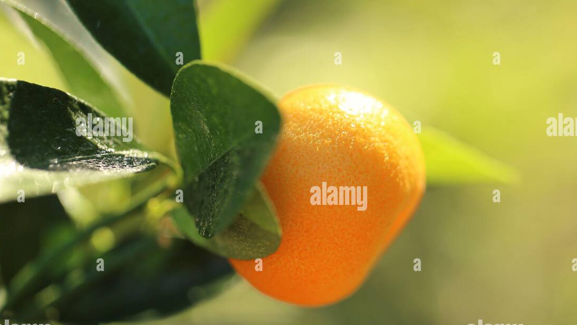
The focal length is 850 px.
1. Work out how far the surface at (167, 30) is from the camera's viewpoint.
That's 184mm.
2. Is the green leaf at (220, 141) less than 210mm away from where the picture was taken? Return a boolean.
true
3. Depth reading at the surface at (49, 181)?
About 160mm from the camera.
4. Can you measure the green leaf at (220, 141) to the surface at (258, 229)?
Best guess: 19mm.
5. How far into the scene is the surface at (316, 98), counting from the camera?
I'd say 186mm.
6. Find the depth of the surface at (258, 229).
That's 166mm.
